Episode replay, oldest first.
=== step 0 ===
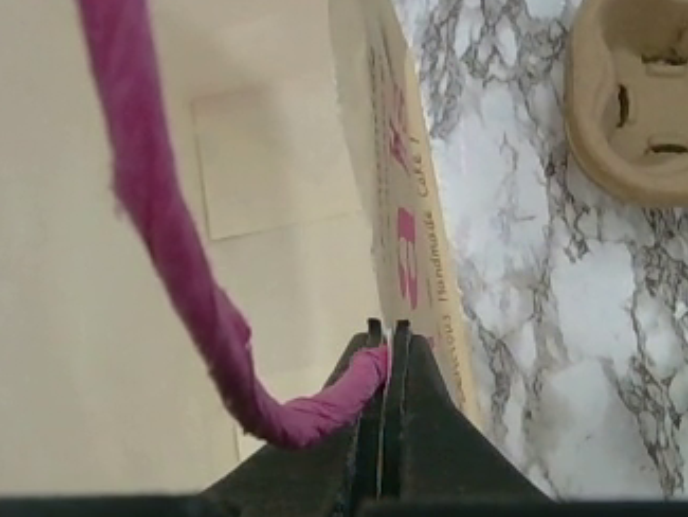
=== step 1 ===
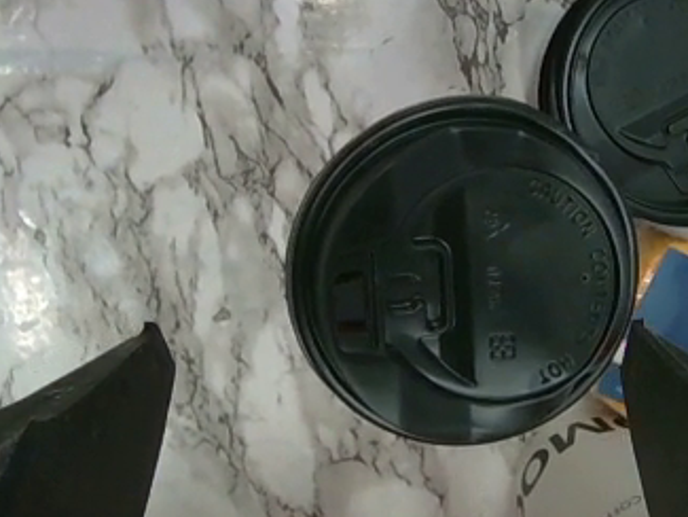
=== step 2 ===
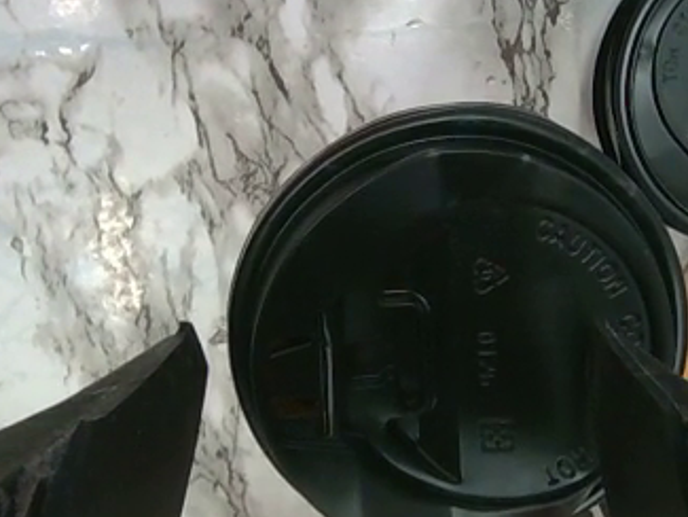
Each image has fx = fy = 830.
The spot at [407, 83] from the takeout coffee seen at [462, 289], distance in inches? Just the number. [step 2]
4.8
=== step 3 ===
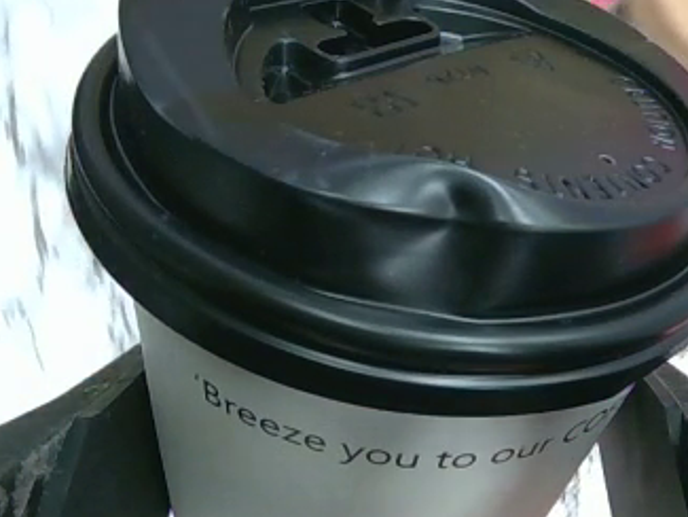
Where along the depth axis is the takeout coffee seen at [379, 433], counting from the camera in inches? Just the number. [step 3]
3.5
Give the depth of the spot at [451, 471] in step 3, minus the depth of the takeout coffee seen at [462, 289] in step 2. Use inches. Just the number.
-2.2
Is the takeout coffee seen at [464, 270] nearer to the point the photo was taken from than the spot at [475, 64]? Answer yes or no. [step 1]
yes
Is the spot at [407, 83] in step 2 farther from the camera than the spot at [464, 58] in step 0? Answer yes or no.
no
